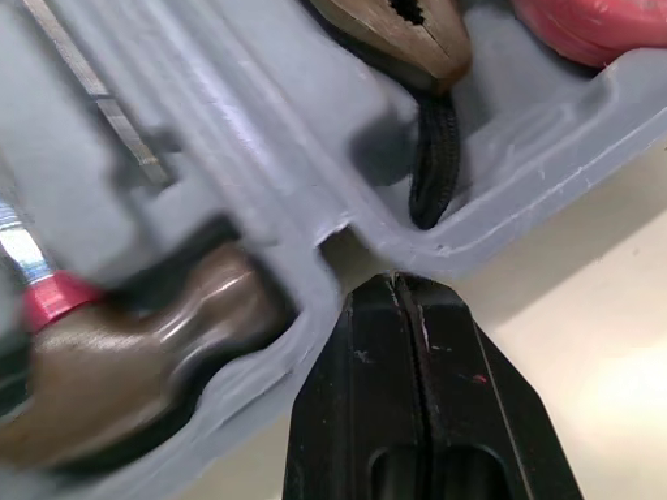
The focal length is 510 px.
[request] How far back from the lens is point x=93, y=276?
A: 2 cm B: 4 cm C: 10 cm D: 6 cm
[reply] C
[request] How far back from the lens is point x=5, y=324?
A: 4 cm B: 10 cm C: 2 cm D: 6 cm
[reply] B
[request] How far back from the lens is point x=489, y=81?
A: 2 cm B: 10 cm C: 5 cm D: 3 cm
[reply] B
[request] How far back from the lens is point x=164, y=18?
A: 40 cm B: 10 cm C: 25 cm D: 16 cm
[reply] B
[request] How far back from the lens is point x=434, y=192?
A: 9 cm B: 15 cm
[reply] A
